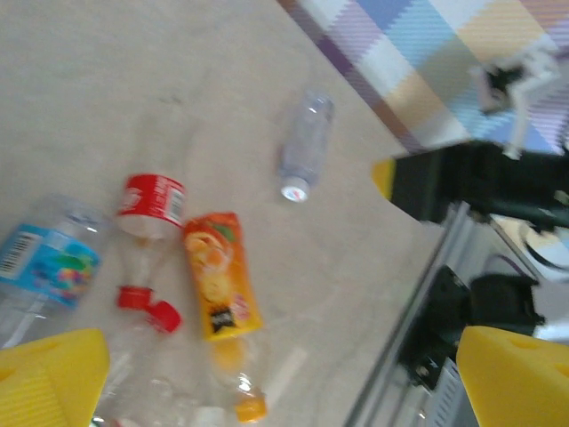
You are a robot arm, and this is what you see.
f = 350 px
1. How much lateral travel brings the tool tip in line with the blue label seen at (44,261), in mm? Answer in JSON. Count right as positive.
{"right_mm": -180}
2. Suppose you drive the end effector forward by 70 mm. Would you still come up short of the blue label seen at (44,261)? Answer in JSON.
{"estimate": true}
